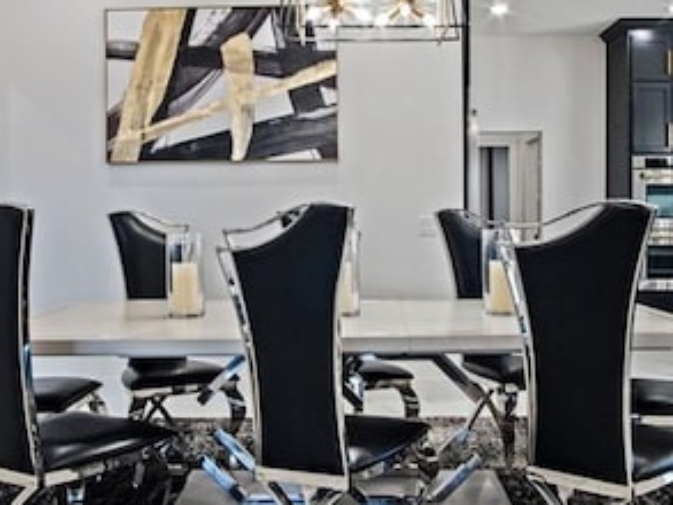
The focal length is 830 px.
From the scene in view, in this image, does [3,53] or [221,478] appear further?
[3,53]

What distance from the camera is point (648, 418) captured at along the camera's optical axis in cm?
271

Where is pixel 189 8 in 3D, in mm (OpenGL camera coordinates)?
(-893, 1491, -5034)

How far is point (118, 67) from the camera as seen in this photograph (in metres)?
5.07

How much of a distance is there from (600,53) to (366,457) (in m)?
6.94

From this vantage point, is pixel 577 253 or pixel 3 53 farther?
pixel 3 53

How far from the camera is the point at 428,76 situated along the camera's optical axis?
4.97 metres

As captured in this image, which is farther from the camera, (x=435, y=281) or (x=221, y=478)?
(x=435, y=281)

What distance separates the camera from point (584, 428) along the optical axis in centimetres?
213

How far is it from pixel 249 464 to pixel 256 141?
2677 mm

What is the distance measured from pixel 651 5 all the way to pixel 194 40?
4052 millimetres

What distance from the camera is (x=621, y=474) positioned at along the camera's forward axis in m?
2.10

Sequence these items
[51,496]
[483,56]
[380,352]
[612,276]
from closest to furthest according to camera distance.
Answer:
[612,276]
[380,352]
[51,496]
[483,56]

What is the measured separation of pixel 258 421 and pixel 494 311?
3.40ft

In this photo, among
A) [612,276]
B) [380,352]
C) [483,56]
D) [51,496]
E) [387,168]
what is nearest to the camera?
[612,276]

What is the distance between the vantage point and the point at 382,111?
16.4 ft

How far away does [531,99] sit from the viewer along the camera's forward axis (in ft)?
26.9

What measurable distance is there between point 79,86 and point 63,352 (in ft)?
10.1

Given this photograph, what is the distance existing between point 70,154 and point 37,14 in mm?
886

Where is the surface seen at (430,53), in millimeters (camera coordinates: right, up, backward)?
(565, 1193, -4957)

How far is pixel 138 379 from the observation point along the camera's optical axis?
3344mm

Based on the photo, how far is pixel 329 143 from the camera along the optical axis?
16.4 feet

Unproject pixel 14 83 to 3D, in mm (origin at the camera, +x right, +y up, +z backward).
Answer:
(-1979, 1043, -5125)
